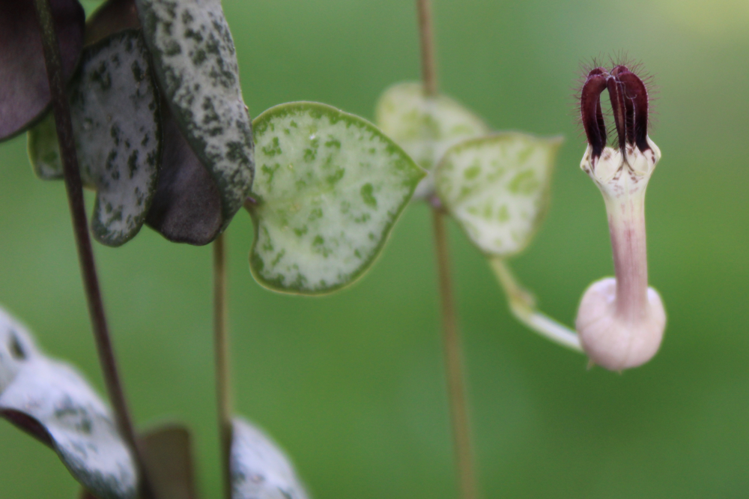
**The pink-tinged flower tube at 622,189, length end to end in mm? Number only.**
22

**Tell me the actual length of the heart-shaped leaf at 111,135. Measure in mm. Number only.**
15

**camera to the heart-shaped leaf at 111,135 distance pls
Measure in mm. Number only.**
73

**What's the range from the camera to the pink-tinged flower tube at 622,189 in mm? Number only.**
75

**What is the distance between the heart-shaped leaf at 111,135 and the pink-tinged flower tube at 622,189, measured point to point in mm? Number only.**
37

